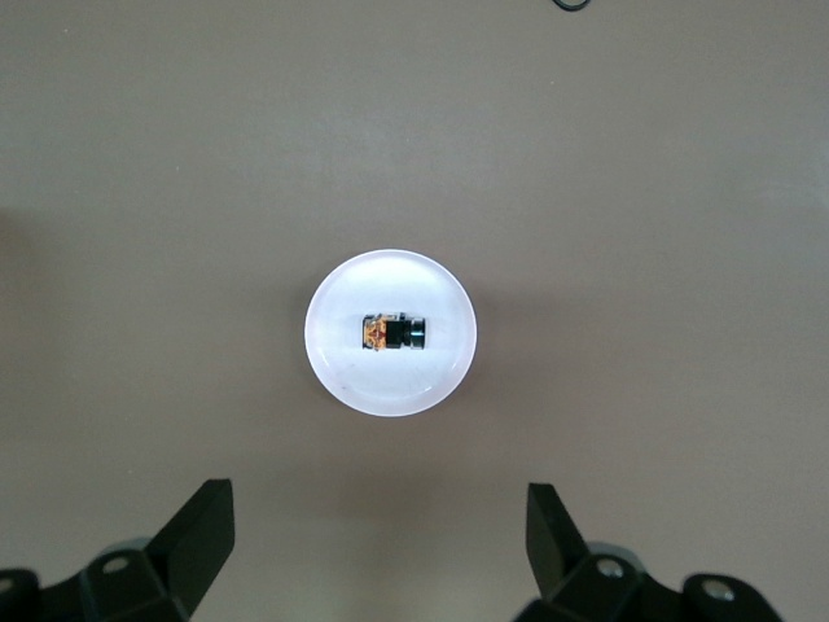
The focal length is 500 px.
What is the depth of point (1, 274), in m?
0.528
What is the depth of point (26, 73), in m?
0.493
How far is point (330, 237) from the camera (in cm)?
53.6
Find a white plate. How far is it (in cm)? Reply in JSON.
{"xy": [338, 349], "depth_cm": 55.2}
